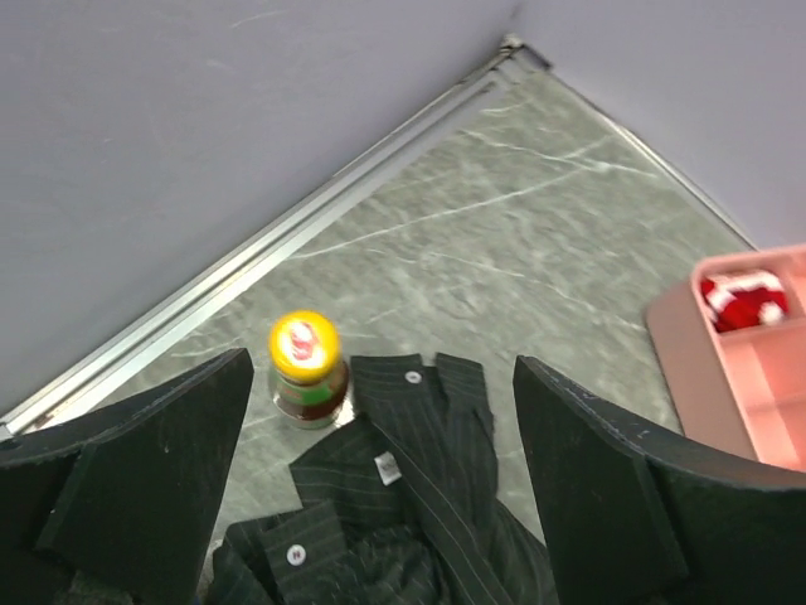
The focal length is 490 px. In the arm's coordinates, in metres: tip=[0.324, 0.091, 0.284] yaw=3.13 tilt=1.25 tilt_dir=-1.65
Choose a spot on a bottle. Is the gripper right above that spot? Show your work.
Bottle: pixel (309, 378)
Going straight down, the gripper lands at: (331, 443)
Offset right in the picture ≈ -0.021 m
Offset up in the picture ≈ 0.013 m
Picture right, in the arm's axes = (cos(yaw), sin(yaw)) = (cos(3.13), sin(3.13)) = (-1.000, 0.012)
Picture up, in the arm's axes = (-sin(yaw), cos(yaw)) = (-0.012, -1.000)
Move = offset right × picture right + offset up × picture up = -0.021 × (-1.000, 0.012) + 0.013 × (-0.012, -1.000) = (0.021, -0.013) m
Goal = tip + move = (0.324, 0.091) + (0.021, -0.013) = (0.345, 0.078) m
Length of the move = √(0.021² + (-0.013)²) = 0.025 m
Lined up (within 0.02 m)? 0.025 ≥ 0.02, so no
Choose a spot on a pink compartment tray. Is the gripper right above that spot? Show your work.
Pink compartment tray: pixel (734, 416)
Going straight down, the gripper lands at: (331, 443)
Offset right in the picture ≈ 0.306 m
Offset up in the picture ≈ 0.021 m
Picture right, in the arm's axes = (cos(yaw), sin(yaw)) = (cos(3.13), sin(3.13)) = (-1.000, 0.012)
Picture up, in the arm's axes = (-sin(yaw), cos(yaw)) = (-0.012, -1.000)
Move = offset right × picture right + offset up × picture up = 0.306 × (-1.000, 0.012) + 0.021 × (-0.012, -1.000) = (-0.306, -0.017) m
Goal = tip + move = (0.324, 0.091) + (-0.306, -0.017) = (0.018, 0.074) m
Length of the move = √((-0.306)² + (-0.017)²) = 0.306 m
Lined up (within 0.02 m)? 0.306 ≥ 0.02, so no
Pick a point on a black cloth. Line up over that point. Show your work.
Black cloth: pixel (426, 538)
Going straight down, the gripper lands at: (331, 443)
Offset right in the picture ≈ 0.057 m
Offset up in the picture ≈ -0.062 m
Picture right, in the arm's axes = (cos(yaw), sin(yaw)) = (cos(3.13), sin(3.13)) = (-1.000, 0.012)
Picture up, in the arm's axes = (-sin(yaw), cos(yaw)) = (-0.012, -1.000)
Move = offset right × picture right + offset up × picture up = 0.057 × (-1.000, 0.012) + (-0.062) × (-0.012, -1.000) = (-0.056, 0.063) m
Goal = tip + move = (0.324, 0.091) + (-0.056, 0.063) = (0.268, 0.154) m
Length of the move = √((-0.056)² + 0.063²) = 0.084 m
Already lined up (within 0.02 m)? 0.084 ≥ 0.02, so no
